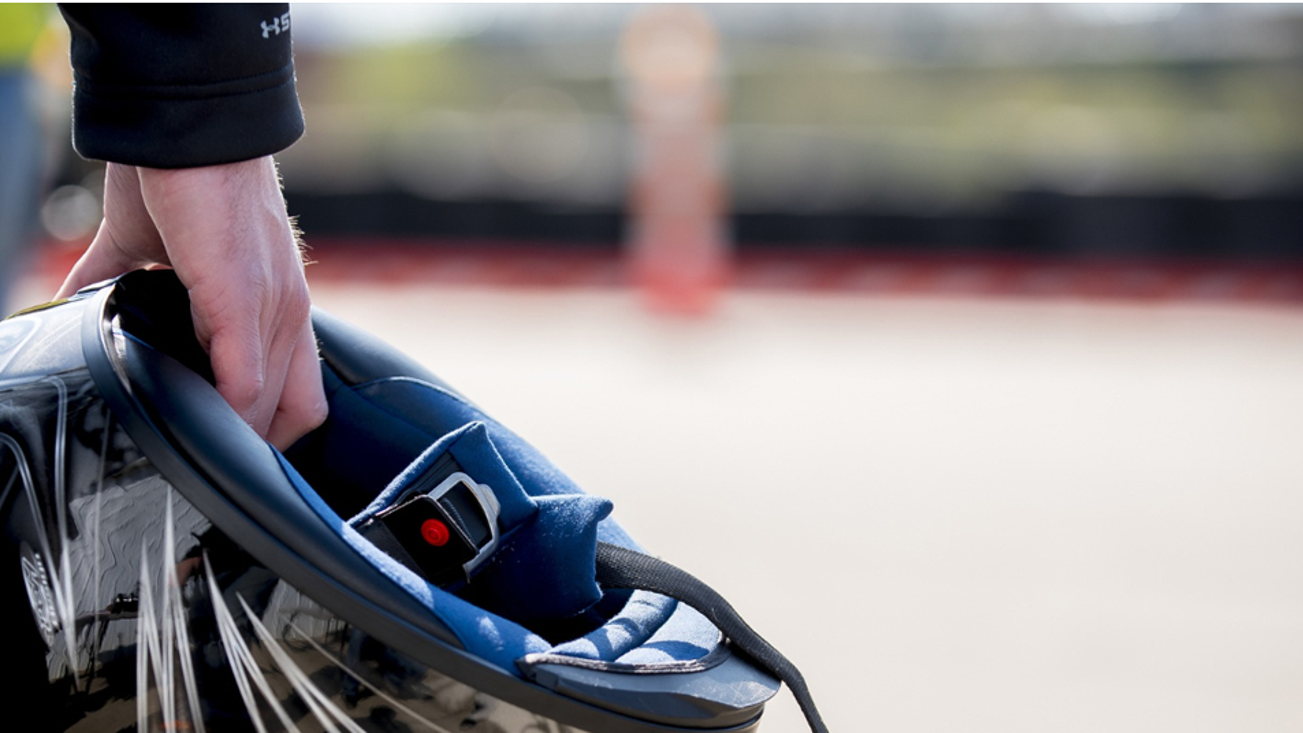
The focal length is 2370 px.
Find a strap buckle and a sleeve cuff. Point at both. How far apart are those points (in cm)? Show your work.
Strap buckle: at (442, 529), depth ≈ 102.7 cm
Sleeve cuff: at (186, 123), depth ≈ 97.0 cm
Gap across the image ≈ 19.4 cm
Depth gap = 102.7 - 97.0 = 5.7 cm
Straight-line distance = sqrt(gap across the image^2 + depth gap^2) = sqrt(19.4^2 + 5.7^2) = 20.2 cm
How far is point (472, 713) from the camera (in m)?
0.955
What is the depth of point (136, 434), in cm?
96.4
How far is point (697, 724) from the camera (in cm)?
97.5
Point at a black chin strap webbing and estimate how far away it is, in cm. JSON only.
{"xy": [767, 659], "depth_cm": 103.0}
